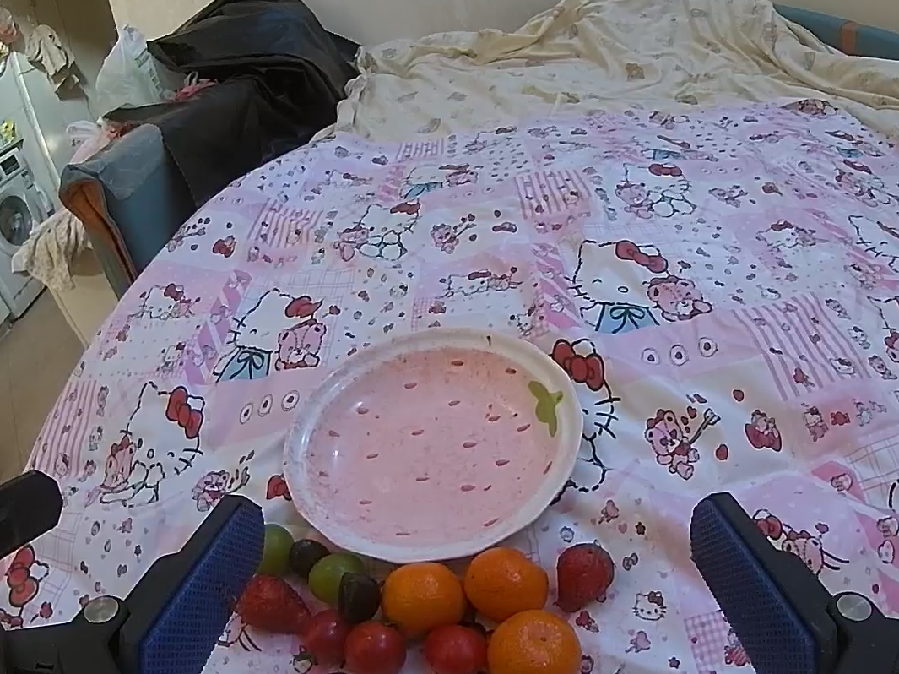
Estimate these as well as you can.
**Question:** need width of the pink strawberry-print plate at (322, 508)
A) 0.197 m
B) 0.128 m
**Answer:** A)

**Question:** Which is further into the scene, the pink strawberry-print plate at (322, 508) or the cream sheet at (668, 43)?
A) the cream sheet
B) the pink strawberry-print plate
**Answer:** A)

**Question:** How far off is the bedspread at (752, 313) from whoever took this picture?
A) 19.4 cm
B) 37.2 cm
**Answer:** B)

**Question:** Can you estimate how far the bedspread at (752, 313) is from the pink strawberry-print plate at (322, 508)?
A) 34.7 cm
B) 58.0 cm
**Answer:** A)

